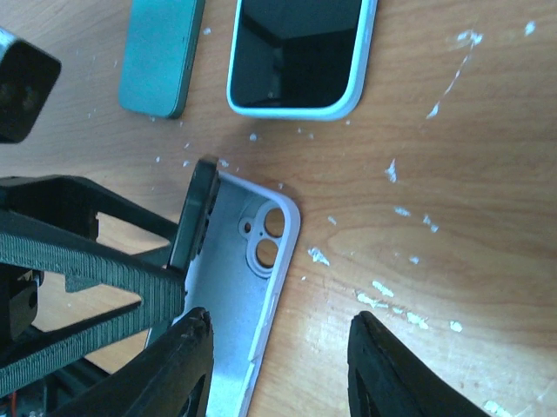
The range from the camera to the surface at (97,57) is 11.2 in.
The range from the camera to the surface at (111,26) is 10.8 in.
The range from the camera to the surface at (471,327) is 5.2 in.
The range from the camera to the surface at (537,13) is 4.7 in.
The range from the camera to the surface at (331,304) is 6.5 in.
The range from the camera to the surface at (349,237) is 6.3 in.
